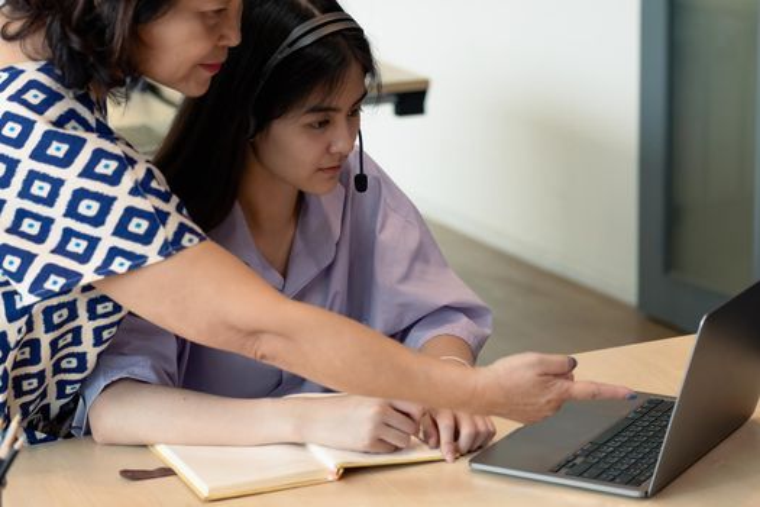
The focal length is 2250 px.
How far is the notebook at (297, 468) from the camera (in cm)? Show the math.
Edges: (161, 459), (442, 457)
True span ≈ 33.2 cm
Span in pixels = sqrt((442 - 161)^2 + (459 - 457)^2) = 281 px
Depth = focal length * true span / span in pixels = 2250 * 33.2 / 281 = 265.8 cm
